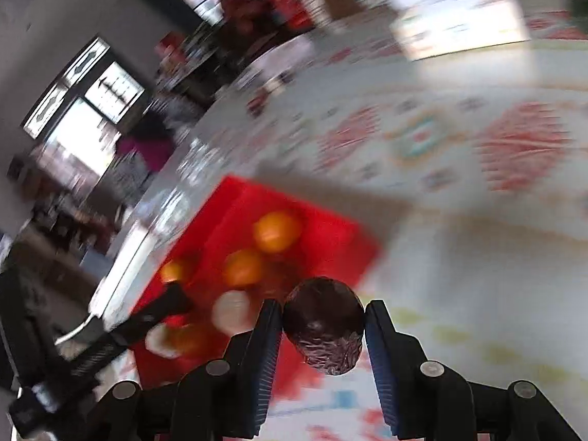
Is it correct to say that the dark fruit at 323,315 sits farther from the camera than the orange at 278,229? Answer: no
With fake shallow focus locked on the nearest part of the scene, which of the dark fruit at 323,315 or the orange at 278,229 would look softer? Answer: the orange
